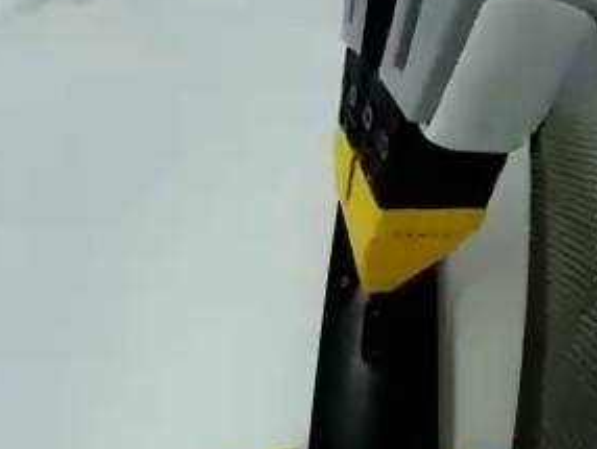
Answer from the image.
Query: I'm trying to figure out if point column 145, row 59 or point column 587, row 207 is closer to the camera. Which?
Result: point column 587, row 207
Query: I'm trying to figure out if point column 57, row 17 or point column 266, row 293 is closer to the camera. Which?
Result: point column 266, row 293
Query: I'm trying to figure out if point column 441, row 268 or point column 224, row 199 is closer to the camera. Which?
Result: point column 441, row 268
Query: How far does point column 324, row 218 lie from the point of view of this shot?
Result: 17.9 centimeters
